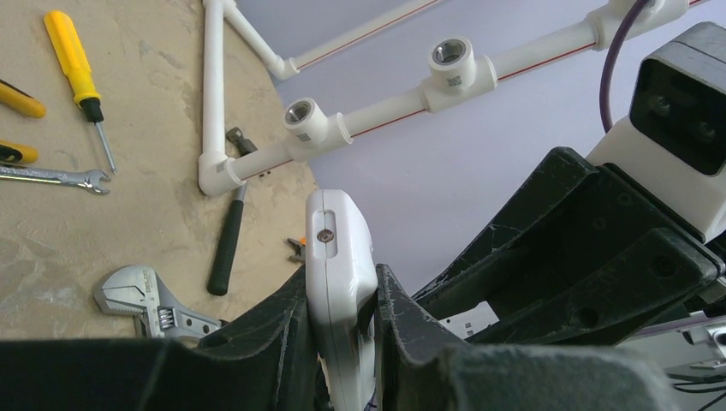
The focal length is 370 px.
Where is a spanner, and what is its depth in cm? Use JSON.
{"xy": [132, 294], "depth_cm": 28.1}
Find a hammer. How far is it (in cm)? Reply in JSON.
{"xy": [217, 284], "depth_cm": 37.6}
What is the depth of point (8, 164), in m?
0.24
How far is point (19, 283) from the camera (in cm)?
23.0
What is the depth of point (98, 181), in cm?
30.0
